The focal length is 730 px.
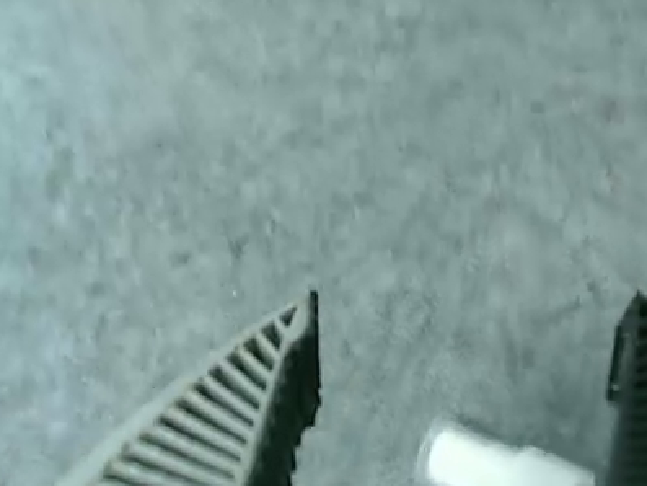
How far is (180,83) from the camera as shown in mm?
310

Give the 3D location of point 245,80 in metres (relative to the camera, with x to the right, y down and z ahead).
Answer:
(-0.032, -0.066, 0.301)

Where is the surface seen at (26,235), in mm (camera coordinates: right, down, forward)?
(-113, -3, 295)

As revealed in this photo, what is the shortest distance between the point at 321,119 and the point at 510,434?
135 mm

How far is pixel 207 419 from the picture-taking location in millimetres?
99

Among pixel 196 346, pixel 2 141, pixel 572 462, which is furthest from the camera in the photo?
pixel 2 141

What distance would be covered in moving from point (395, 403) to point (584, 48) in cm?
14.6

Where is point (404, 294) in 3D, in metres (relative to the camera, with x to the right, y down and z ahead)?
(0.026, 0.017, 0.236)

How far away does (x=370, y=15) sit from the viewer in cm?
29.9

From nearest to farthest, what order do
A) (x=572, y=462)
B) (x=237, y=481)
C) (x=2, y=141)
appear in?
(x=237, y=481) < (x=572, y=462) < (x=2, y=141)

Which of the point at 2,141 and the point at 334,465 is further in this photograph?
the point at 2,141

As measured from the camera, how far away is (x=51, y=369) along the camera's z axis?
10.36 inches

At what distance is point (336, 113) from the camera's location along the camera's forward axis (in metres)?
0.28

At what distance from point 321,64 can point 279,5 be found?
0.04 meters

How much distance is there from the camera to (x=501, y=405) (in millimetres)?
212

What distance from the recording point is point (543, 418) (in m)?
0.21

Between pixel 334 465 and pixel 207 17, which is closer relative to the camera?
pixel 334 465

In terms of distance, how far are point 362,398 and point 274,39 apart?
159mm

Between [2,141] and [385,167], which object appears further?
[2,141]

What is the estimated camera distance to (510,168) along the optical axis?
24.6 centimetres

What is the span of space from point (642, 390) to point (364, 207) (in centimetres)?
16.5

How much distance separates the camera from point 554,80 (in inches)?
10.15

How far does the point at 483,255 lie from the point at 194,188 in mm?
113
